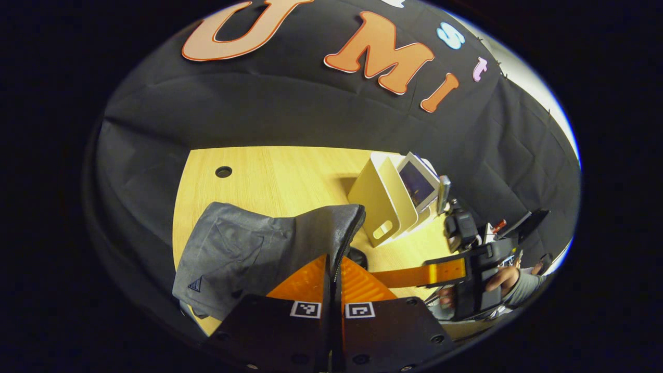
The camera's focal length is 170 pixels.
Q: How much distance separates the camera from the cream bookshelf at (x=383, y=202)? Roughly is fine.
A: approx. 41 centimeters
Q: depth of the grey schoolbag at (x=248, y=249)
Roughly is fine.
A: approx. 29 centimeters
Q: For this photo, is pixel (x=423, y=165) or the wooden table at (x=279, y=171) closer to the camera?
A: pixel (x=423, y=165)
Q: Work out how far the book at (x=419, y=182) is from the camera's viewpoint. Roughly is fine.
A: approx. 44 centimeters
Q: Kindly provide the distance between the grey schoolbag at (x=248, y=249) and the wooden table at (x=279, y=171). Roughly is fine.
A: approx. 32 centimeters
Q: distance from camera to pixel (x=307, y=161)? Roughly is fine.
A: approx. 62 centimeters
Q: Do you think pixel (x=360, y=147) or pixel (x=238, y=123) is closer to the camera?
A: pixel (x=238, y=123)
